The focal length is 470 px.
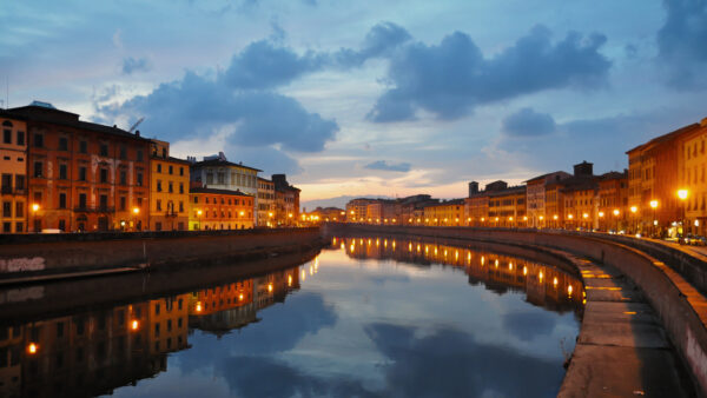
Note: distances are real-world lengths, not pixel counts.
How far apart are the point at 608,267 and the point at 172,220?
55394 mm

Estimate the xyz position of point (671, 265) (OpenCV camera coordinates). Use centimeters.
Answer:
(1635, 343, 2445)

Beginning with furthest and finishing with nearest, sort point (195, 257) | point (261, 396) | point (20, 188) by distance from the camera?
1. point (195, 257)
2. point (20, 188)
3. point (261, 396)

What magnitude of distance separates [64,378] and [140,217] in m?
45.1

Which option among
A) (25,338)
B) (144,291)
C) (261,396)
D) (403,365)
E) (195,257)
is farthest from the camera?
(195,257)

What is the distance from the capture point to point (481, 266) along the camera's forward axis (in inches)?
2501

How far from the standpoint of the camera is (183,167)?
7062 centimetres

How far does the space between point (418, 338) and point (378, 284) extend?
22674 mm

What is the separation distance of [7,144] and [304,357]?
40.5m

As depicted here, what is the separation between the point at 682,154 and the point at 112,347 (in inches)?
2205

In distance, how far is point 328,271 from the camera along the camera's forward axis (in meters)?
59.8

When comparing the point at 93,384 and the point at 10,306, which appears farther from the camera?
the point at 10,306

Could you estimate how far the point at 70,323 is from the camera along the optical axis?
28.0 meters

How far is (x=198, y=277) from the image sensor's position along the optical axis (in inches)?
1905

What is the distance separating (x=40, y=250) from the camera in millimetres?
38938

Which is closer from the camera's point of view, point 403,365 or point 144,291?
point 403,365

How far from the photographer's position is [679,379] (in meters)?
15.3

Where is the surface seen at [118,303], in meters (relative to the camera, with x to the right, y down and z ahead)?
(-16.65, 7.38, 33.62)

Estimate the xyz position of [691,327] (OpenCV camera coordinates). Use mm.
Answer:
(10508, 4016, 14781)

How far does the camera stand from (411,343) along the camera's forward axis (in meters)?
24.9

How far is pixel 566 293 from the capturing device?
39.2 m

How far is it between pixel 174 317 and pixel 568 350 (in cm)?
2342

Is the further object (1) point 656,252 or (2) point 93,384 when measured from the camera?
(1) point 656,252
